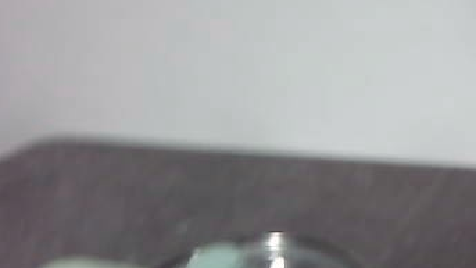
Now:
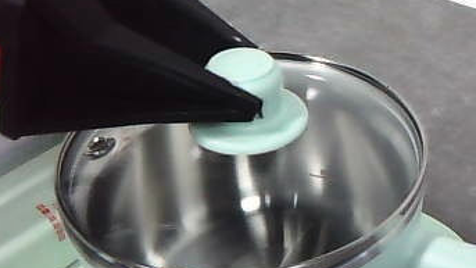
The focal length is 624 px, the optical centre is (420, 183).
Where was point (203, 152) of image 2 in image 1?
out of view
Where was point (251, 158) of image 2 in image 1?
out of view
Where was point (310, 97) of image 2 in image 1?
out of view
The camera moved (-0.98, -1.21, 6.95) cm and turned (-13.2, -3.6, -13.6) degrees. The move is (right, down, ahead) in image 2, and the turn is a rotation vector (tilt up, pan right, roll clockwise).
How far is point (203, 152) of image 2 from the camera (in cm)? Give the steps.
Match in image 1: out of view, so can't triangulate
Depth by eye ≈ 27.4 cm
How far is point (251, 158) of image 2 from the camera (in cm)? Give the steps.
Match in image 1: out of view, so can't triangulate
Depth by eye ≈ 26.8 cm
